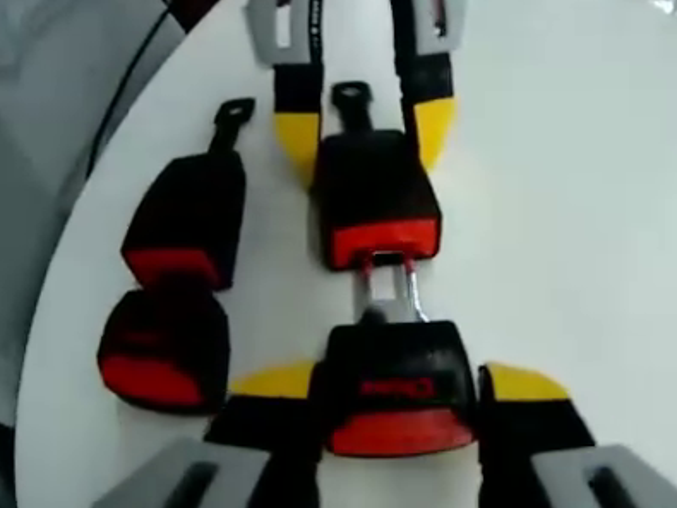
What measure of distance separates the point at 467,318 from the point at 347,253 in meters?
0.06

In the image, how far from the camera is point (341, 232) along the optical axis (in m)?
0.14

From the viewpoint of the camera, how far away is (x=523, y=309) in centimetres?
14.5

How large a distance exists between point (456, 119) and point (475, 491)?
21.9 centimetres

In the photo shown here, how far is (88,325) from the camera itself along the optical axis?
15.5cm

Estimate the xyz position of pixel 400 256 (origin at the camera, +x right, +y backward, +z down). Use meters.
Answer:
(0.027, -0.155, 0.001)

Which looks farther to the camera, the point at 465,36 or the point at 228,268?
the point at 465,36

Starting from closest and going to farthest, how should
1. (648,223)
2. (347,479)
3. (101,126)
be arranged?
1. (347,479)
2. (648,223)
3. (101,126)

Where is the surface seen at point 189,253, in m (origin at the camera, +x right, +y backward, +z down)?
(-0.062, -0.141, 0.001)

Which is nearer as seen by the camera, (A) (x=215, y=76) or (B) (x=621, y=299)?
(B) (x=621, y=299)

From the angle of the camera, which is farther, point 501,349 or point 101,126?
point 101,126

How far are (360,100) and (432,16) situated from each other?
103mm

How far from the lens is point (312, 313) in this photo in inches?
6.08

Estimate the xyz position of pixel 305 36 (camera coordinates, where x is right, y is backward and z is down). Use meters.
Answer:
(-0.016, -0.132, -0.090)

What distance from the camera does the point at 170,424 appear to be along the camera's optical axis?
0.13 metres

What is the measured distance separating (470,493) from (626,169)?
0.747 feet

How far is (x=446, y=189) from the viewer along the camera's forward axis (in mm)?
188

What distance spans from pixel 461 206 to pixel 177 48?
365 millimetres

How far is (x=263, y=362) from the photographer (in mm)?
143

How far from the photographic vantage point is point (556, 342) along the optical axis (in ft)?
0.44

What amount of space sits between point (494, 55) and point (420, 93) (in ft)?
0.68

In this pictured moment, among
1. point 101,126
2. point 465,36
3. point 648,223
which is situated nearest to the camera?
point 648,223

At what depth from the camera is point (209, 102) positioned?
25.9cm
